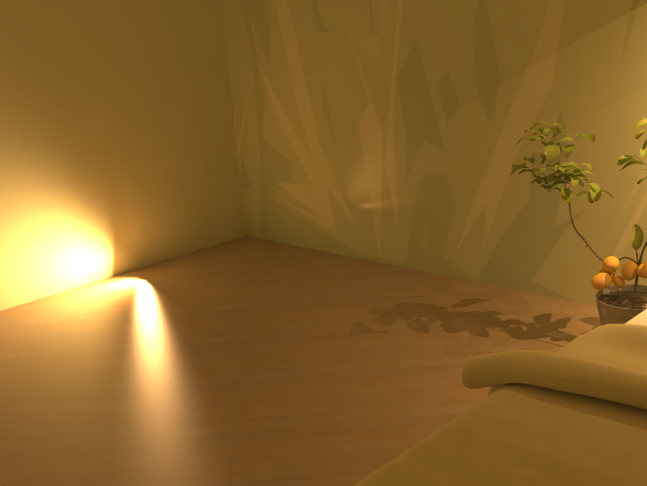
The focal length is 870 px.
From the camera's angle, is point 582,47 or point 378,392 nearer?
point 378,392

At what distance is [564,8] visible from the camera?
3.35 metres

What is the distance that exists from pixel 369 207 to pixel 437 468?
9.12 feet

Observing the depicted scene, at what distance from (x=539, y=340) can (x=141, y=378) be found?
4.90ft

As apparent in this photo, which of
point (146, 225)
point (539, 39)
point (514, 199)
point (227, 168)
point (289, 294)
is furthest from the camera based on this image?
point (227, 168)

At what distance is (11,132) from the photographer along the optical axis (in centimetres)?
399

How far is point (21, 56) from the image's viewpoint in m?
3.98

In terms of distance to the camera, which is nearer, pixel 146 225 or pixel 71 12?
pixel 71 12

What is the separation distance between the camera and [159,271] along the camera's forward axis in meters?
4.49

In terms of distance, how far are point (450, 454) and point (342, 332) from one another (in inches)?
71.9

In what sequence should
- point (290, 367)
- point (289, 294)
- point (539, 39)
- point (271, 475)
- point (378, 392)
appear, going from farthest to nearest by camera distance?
point (289, 294), point (539, 39), point (290, 367), point (378, 392), point (271, 475)

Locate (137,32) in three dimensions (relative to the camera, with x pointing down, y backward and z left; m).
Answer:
(-1.03, -4.38, 0.91)

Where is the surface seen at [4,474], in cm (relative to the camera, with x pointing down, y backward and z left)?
(68, -258, 94)

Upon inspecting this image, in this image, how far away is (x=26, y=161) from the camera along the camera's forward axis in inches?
160

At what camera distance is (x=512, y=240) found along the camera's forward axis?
3.77 meters

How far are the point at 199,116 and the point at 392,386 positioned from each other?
2.30 metres

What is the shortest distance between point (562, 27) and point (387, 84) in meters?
0.94

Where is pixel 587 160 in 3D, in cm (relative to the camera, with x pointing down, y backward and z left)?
(-33, -343, -106)

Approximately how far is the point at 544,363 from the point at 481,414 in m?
0.21

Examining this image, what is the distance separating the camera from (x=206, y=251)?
188 inches

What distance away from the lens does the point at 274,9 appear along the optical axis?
4455 mm

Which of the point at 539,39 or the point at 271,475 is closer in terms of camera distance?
the point at 271,475

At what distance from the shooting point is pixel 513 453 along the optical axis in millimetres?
1639
